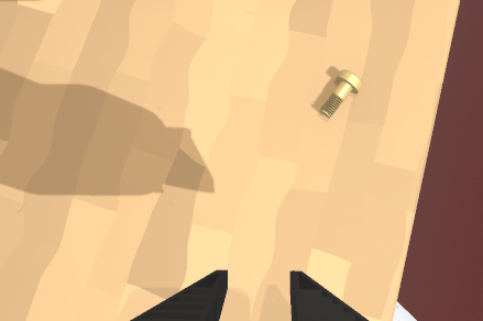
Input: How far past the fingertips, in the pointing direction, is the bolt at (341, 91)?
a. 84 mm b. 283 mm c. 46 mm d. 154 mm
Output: a
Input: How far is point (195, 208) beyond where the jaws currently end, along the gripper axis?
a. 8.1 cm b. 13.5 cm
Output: a
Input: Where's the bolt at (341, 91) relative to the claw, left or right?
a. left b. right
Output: b
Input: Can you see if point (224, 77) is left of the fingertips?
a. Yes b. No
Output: a
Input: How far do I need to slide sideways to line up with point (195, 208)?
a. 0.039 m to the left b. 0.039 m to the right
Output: a
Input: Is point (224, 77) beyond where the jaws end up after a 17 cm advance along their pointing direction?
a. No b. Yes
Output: a
